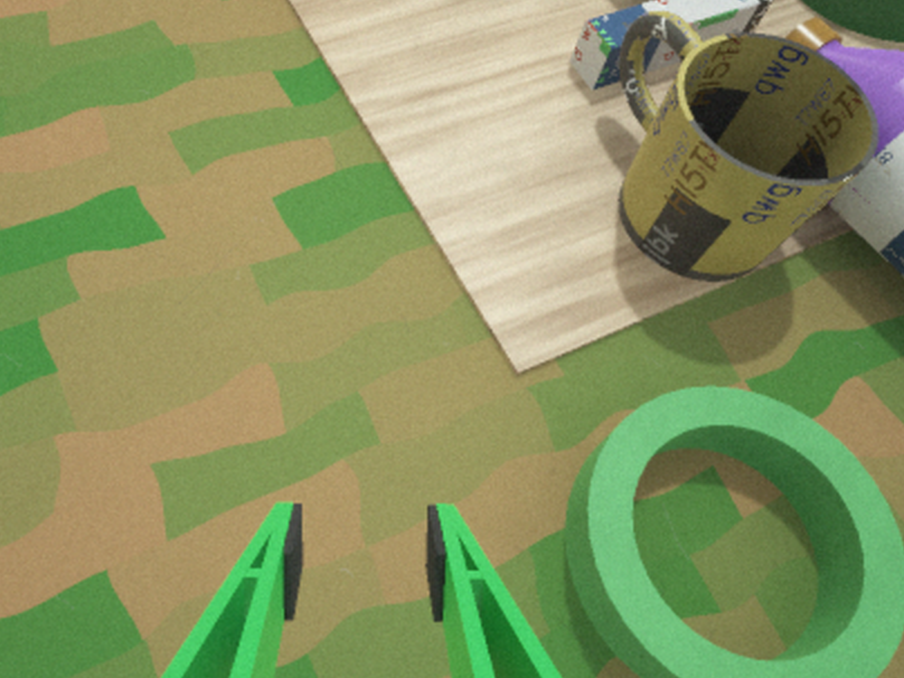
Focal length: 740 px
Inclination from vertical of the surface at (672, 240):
3°
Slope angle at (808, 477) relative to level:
89°
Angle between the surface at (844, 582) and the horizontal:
90°
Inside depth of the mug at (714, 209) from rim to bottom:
6 centimetres
